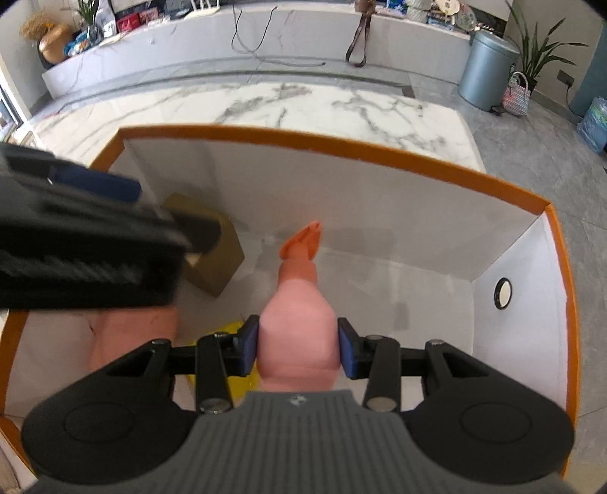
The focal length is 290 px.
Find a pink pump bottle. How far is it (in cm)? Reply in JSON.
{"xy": [298, 344], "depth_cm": 11.6}
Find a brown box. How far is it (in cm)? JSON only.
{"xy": [211, 269], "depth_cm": 19.1}
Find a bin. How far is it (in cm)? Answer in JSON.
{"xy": [492, 59], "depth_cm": 84.9}
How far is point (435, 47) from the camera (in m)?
1.06
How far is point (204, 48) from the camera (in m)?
1.27
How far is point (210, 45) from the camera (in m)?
1.25
